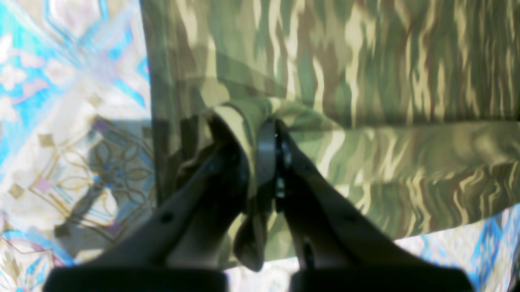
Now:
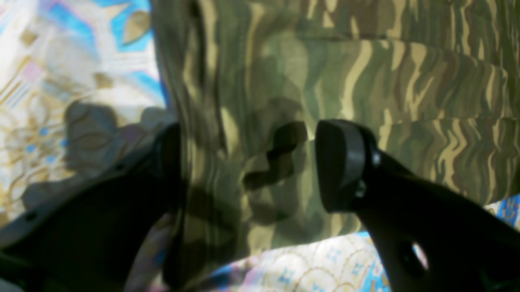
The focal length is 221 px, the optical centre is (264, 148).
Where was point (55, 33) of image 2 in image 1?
[122, 102]
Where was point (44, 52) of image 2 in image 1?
[113, 114]
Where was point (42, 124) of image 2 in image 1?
[106, 161]
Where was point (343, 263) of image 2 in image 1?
hidden
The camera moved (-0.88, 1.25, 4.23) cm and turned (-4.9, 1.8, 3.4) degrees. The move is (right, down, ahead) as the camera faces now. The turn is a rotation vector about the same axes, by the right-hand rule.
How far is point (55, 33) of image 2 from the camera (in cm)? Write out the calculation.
In image 1: (122, 102)
Lens distortion: small
Corrected for the turn = (122, 102) rotated by (4.9, -1.8, -3.4) degrees = (106, 90)
Disparity in y = 90 − 33 = 57 px
Pixels from centre = 90 − 148 = -58 px
Depth = (focal length × move down − pixels from centre × move ahead) ÷ disparity = (221 × 1.25 − (-58) × 4.23) ÷ 57 = (276.25 − (-245.34)) ÷ 57 = 521.59 ÷ 57 = 9.2 cm
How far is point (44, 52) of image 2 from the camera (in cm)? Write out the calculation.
In image 1: (113, 114)
Lens distortion: too large to triangulate
Estimated depth ≈ 8.7 cm
